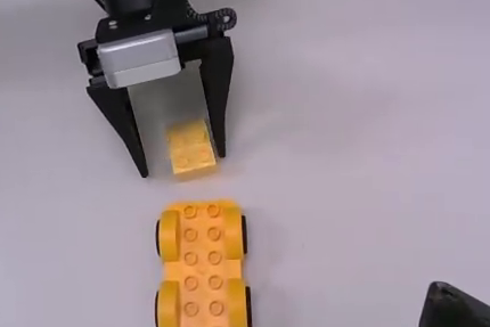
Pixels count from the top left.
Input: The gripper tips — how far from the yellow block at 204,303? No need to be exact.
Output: About 20 centimeters straight-line.
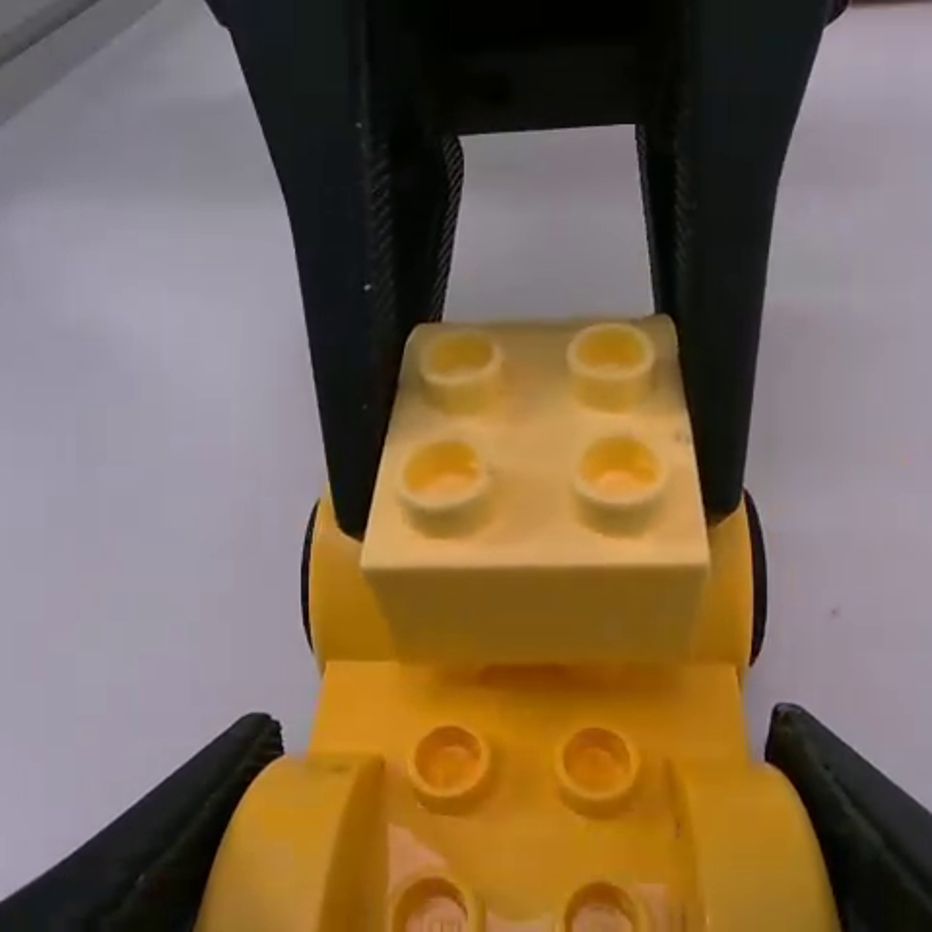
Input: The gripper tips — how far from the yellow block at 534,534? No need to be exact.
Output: About 4 centimeters straight-line.
